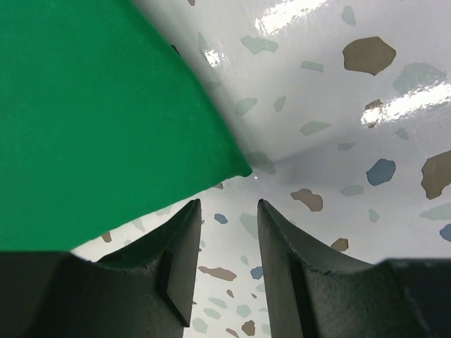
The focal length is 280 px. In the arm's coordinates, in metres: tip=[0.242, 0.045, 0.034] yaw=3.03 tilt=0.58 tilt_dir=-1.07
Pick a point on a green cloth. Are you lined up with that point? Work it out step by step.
Green cloth: at (113, 134)
Going straight down, the gripper lands at: (244, 185)
Gap right in the image ~ -0.092 m
Gap up in the image ~ 0.025 m
Image right, in the arm's axes = (cos(yaw), sin(yaw)) = (cos(3.03), sin(3.03)) = (-0.994, 0.111)
Image up, in the arm's axes = (-sin(yaw), cos(yaw)) = (-0.111, -0.994)
Move = gap right * image right + gap up * image up = -0.092 * (-0.994, 0.111) + 0.025 * (-0.111, -0.994) = (0.089, -0.035) m
Goal = tip + move = (0.242, 0.045) + (0.089, -0.035) = (0.331, 0.010) m
Length of the move = sqrt(0.089**2 + (-0.035)**2) = 0.096 m
Lined up (within 0.02 m)? 0.096 >= 0.02, so no
